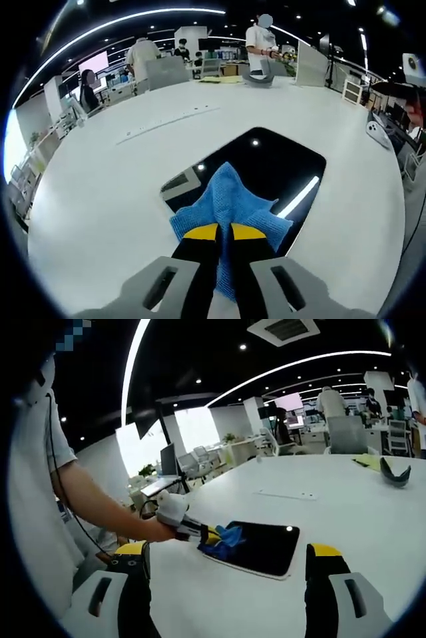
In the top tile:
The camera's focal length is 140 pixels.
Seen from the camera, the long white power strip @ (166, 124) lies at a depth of 318 mm.
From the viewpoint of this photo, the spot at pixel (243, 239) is 78 mm away.
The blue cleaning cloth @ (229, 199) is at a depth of 132 mm.
